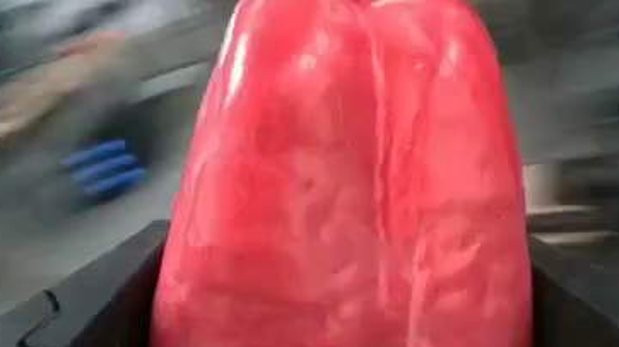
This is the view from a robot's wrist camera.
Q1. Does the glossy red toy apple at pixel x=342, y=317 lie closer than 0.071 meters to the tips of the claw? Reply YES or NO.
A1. YES.

